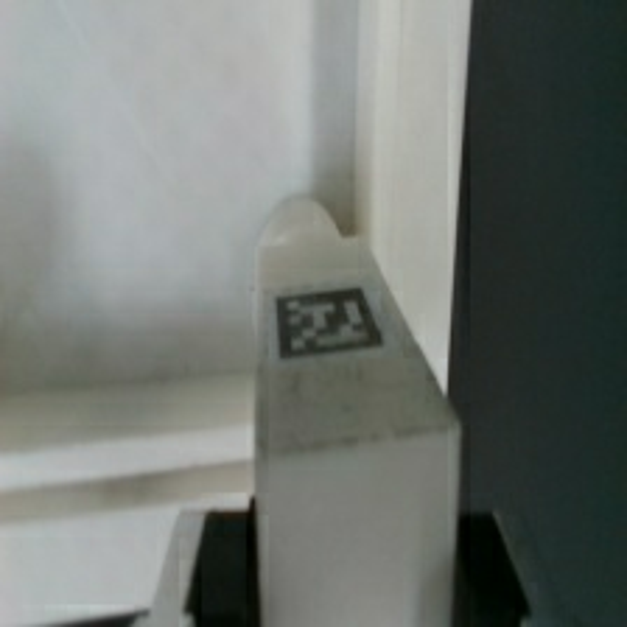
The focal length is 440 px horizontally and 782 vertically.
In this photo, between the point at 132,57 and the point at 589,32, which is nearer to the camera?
the point at 132,57

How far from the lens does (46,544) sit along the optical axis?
13.2 cm

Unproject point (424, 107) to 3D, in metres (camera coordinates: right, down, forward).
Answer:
(0.030, -0.032, 0.127)

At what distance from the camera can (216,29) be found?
140mm

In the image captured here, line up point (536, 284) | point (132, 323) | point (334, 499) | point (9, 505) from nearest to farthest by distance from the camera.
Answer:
point (334, 499)
point (9, 505)
point (132, 323)
point (536, 284)

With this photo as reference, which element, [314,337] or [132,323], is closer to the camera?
[314,337]

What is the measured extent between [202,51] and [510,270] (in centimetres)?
12.1

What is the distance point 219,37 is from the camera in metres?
0.14

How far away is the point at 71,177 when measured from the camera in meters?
0.14

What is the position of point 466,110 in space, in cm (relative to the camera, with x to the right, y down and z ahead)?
(5.3, -4.0, 15.8)

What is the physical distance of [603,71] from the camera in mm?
164

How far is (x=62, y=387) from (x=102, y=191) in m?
0.04

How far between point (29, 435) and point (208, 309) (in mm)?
59

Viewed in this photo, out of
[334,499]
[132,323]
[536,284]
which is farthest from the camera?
[536,284]

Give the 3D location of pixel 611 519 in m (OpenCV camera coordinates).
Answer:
(0.132, 0.053, 0.199)

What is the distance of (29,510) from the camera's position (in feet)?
0.43

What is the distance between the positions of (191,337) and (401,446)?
10.7cm

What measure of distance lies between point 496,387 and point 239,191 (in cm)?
11.0

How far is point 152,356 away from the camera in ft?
0.50

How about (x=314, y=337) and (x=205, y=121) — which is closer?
(x=314, y=337)

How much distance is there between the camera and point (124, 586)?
0.14 meters

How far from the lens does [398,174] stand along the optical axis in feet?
0.42
